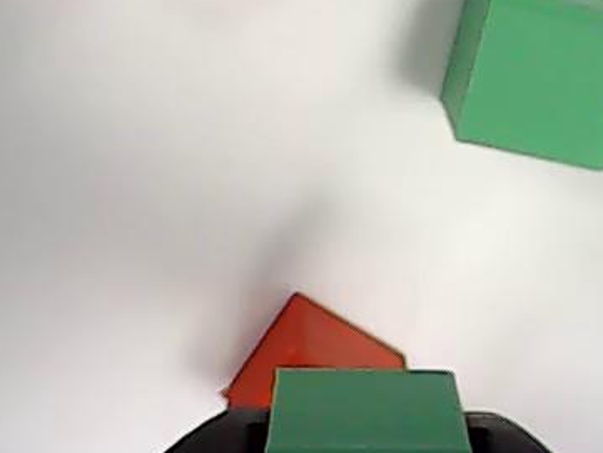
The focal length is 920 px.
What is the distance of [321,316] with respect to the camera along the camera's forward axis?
147mm

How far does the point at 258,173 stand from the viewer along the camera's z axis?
139 millimetres

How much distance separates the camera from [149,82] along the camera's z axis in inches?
5.24

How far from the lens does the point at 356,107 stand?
13.5cm

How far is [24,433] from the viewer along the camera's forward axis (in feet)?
0.507

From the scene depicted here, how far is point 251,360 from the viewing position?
0.149m

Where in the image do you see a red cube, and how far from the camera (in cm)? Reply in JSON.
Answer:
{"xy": [311, 343], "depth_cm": 14.7}

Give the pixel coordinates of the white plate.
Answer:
(70, 189)
